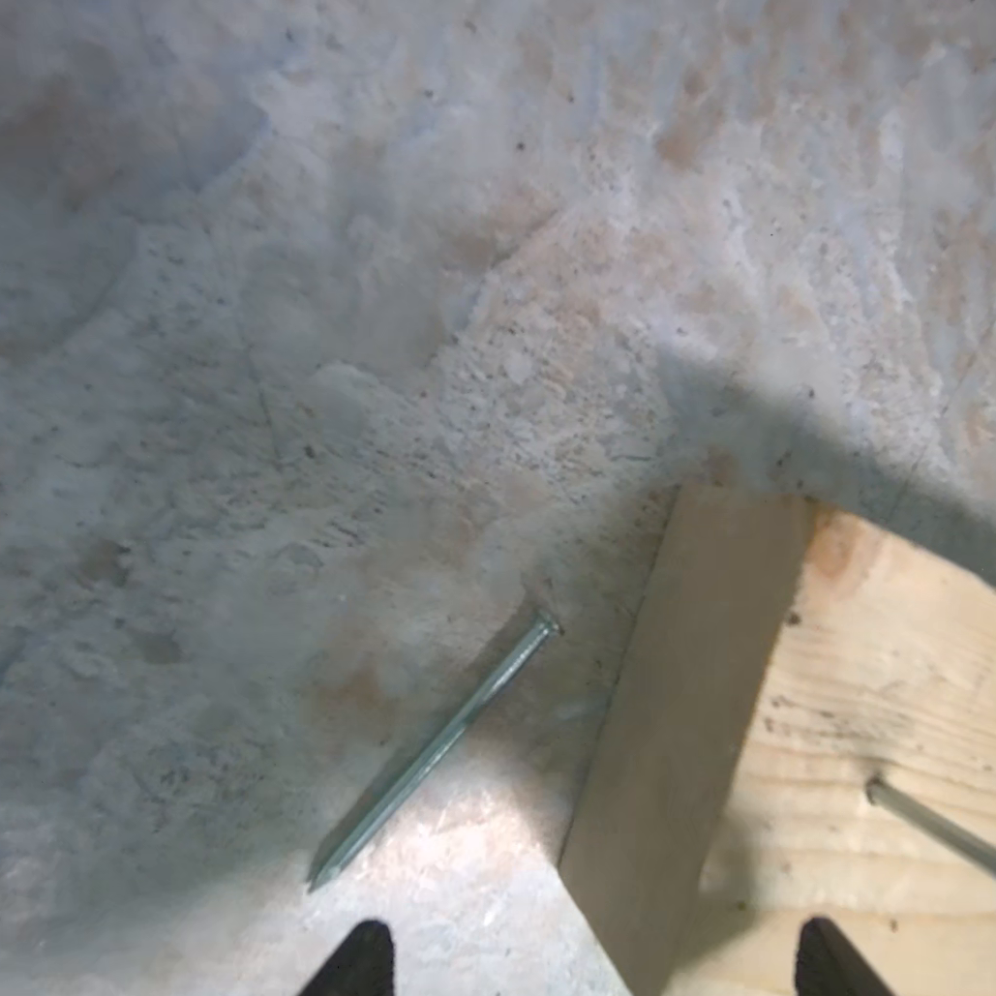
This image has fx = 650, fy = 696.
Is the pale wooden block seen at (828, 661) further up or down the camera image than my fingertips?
Up
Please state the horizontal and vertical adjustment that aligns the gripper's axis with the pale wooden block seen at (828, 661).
Right 3.6 centimetres / up 3.2 centimetres
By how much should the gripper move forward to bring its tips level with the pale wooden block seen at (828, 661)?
2.1 centimetres
